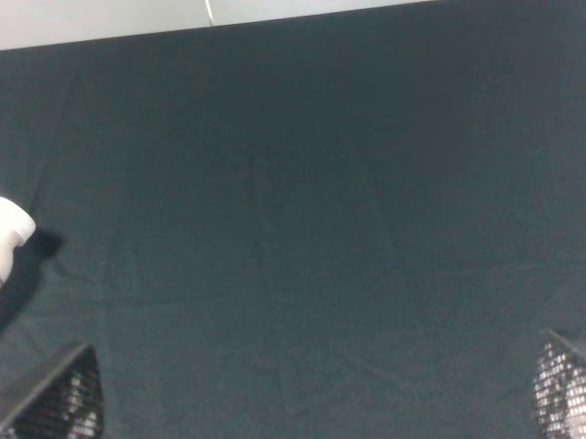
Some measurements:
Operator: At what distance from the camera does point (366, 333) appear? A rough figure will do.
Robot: 386 millimeters from the camera.
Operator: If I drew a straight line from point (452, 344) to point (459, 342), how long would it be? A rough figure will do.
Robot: They're about 5 millimeters apart.
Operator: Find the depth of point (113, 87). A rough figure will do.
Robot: Looks like 597 millimeters.
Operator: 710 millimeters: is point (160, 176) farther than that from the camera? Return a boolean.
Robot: False
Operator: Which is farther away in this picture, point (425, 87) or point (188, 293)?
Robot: Point (425, 87).
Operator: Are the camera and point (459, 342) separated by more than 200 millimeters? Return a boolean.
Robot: True
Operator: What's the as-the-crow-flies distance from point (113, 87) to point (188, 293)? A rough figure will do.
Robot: It's about 290 millimeters.
